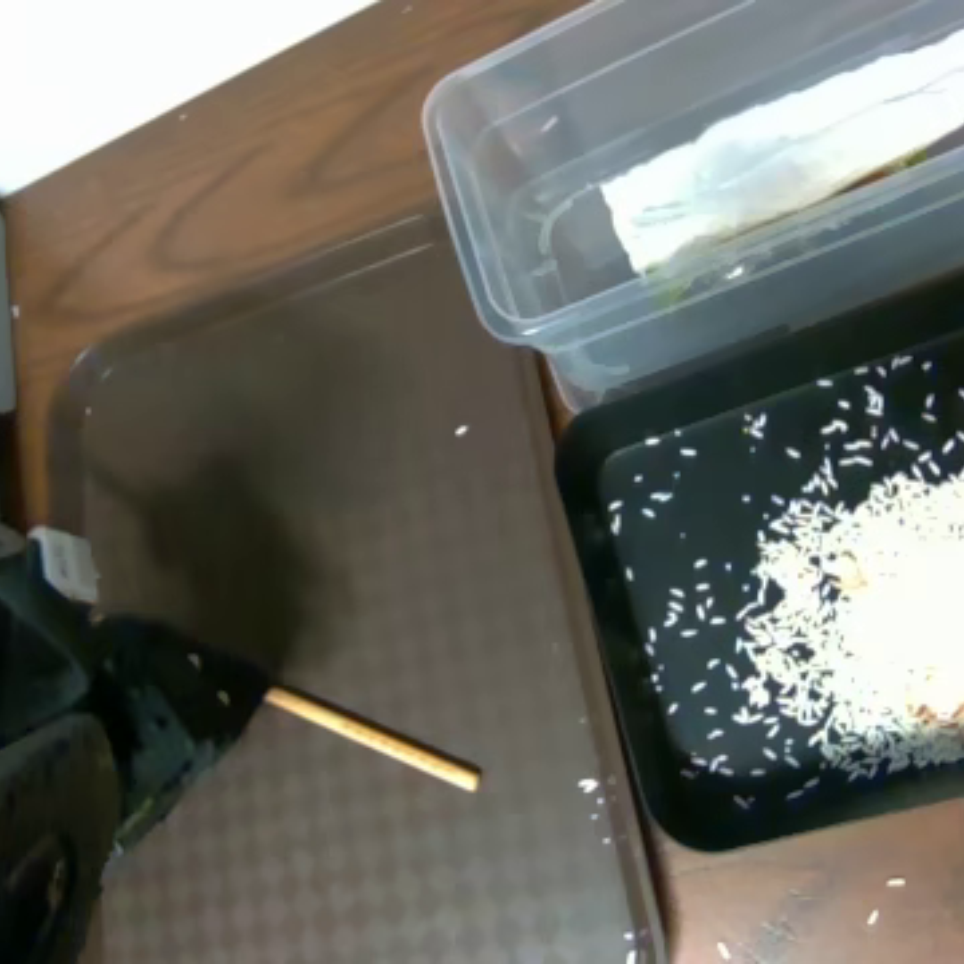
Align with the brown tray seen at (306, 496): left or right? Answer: left
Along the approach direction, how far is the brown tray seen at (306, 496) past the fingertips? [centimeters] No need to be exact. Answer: 34 cm ahead.
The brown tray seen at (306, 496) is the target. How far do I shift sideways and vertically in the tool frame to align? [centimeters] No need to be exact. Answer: It's 12 cm left and 13 cm down in the gripper's frame.
